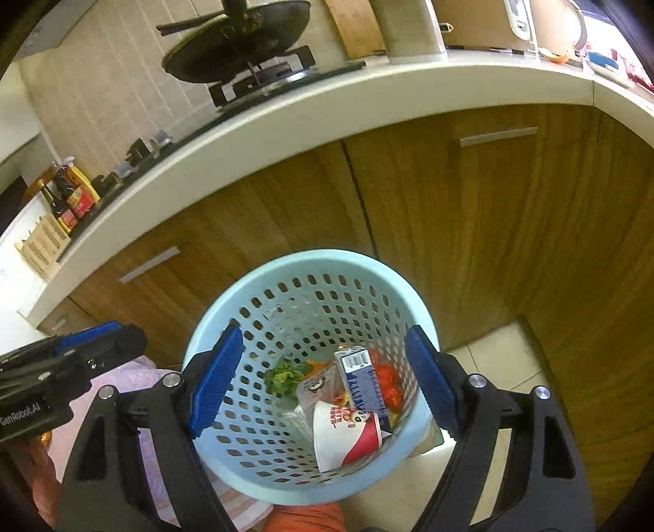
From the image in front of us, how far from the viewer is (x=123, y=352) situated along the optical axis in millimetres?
93

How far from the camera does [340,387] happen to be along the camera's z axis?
308 mm

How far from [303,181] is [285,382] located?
11.36 inches

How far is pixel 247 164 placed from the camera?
0.689ft

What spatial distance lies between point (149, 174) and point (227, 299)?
0.605ft

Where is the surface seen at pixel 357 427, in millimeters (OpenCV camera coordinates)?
(35, 180, 237)

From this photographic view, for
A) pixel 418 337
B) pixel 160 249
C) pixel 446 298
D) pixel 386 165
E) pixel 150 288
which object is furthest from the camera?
pixel 446 298

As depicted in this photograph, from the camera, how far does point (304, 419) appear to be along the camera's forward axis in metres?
0.328

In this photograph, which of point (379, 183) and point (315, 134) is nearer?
point (315, 134)

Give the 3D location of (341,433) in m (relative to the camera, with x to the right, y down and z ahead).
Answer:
(0.017, 0.184, 0.233)

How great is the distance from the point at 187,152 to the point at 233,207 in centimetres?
8.4

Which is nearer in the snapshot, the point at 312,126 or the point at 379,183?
the point at 312,126

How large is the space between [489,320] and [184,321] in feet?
2.473

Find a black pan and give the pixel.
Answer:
[237,41]

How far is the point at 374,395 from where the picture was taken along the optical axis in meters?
0.276

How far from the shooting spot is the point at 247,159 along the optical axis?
0.207 metres

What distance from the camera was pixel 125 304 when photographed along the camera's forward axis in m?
0.343

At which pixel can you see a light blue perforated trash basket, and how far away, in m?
[310, 266], 0.295 m

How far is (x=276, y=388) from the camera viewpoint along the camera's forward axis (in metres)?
0.355
